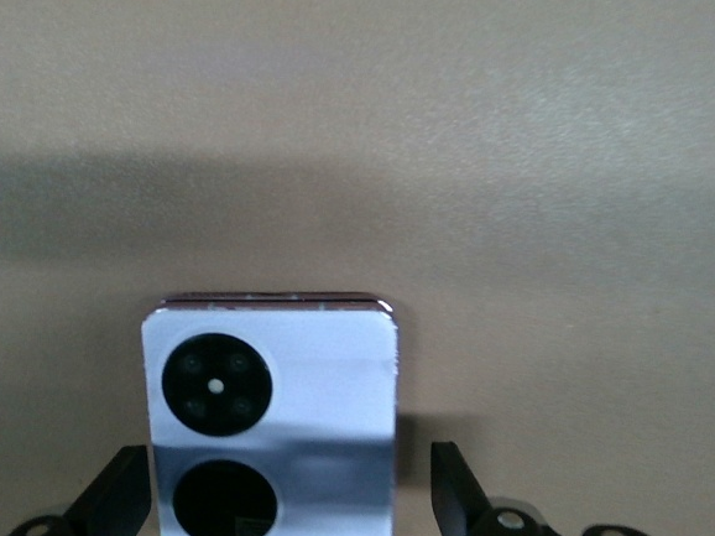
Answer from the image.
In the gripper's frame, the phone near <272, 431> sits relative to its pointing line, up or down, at 0.8 in up.
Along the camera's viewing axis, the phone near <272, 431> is 5.2 in out.
